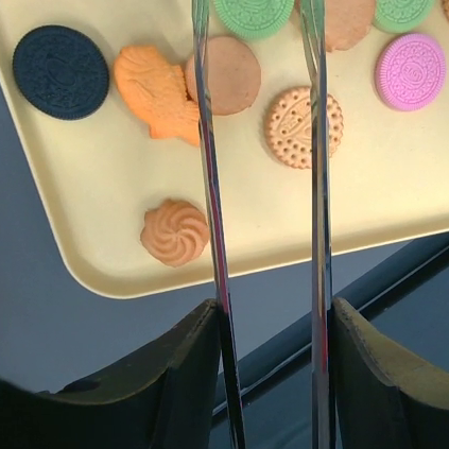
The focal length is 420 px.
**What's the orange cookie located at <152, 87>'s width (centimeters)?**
3.2 centimeters wide.

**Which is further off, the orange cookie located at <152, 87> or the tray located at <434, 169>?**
the tray

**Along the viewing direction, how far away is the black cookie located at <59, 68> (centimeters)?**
Around 21.3 centimeters.

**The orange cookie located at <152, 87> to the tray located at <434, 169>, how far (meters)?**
0.190 meters

